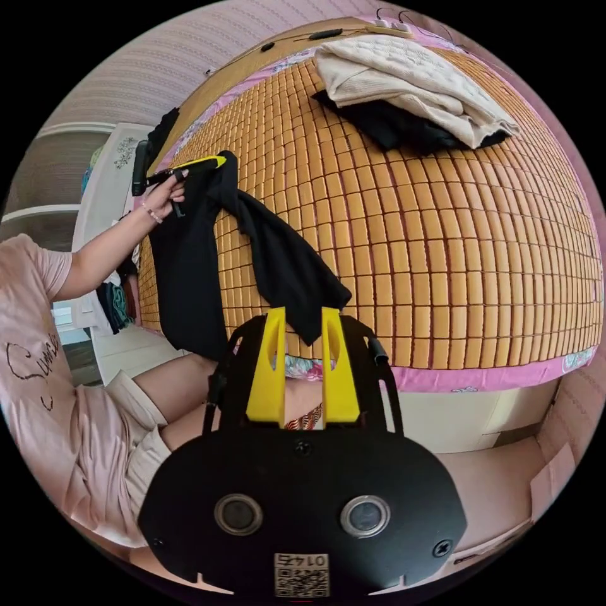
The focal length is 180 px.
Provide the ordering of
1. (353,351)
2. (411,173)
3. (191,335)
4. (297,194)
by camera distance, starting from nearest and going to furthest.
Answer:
(353,351) → (411,173) → (297,194) → (191,335)

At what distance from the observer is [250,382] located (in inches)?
2.72

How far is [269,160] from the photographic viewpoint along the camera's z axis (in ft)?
0.797

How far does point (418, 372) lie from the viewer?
0.176 m

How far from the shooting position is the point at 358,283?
19.9 cm

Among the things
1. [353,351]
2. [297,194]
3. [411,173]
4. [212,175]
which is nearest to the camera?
[353,351]

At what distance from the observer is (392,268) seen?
17.9cm

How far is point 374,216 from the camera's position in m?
0.180

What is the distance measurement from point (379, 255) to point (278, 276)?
0.137 m

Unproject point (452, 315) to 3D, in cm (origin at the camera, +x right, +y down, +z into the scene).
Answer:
(16.0, 0.7, 15.1)

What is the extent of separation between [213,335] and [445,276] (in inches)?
16.17

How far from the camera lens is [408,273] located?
17.2 cm

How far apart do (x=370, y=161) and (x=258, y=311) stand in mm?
272

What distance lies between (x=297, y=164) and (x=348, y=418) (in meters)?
0.310

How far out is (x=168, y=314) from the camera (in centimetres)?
44.9

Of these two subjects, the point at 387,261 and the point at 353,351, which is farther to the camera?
the point at 387,261

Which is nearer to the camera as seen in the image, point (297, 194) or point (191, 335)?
point (297, 194)

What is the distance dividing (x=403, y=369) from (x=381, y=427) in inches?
6.34

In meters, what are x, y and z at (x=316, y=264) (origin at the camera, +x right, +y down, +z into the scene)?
(0.015, -0.057, 0.218)

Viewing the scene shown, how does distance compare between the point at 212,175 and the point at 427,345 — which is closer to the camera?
the point at 427,345

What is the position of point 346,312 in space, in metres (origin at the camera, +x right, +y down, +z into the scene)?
(0.051, 0.003, 0.210)

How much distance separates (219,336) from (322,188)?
12.74 inches

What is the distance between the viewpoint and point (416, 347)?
0.568 feet
